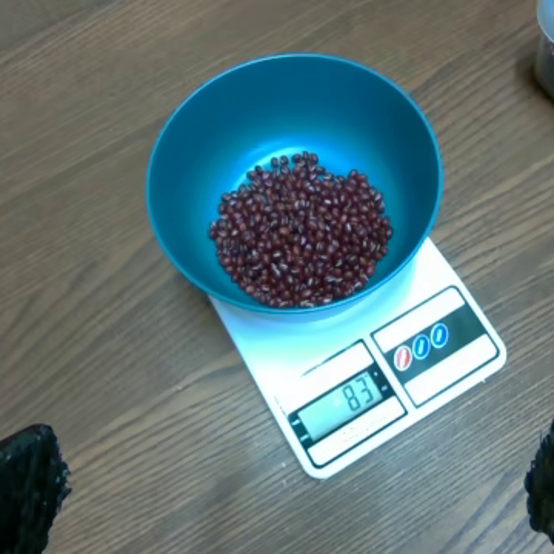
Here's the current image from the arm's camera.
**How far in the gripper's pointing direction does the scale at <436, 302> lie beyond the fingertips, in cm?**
roughly 22.2 centimetres

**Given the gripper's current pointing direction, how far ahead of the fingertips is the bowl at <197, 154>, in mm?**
roughly 249 millimetres

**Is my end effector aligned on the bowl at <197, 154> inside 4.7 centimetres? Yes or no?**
no

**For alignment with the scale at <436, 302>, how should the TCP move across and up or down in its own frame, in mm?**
right by 87 millimetres, down by 89 millimetres

